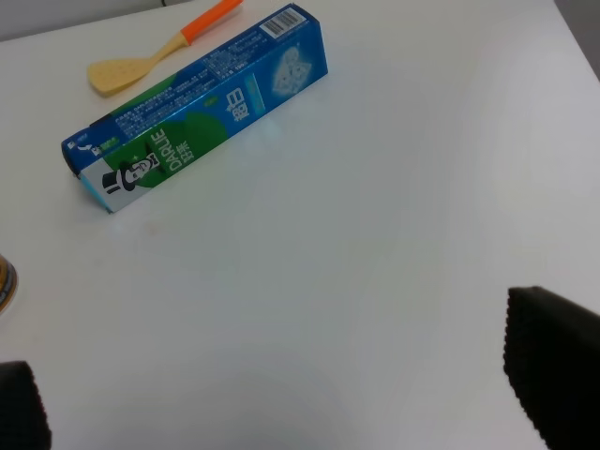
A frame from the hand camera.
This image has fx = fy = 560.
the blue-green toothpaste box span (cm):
25.0
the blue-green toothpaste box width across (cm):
7.1
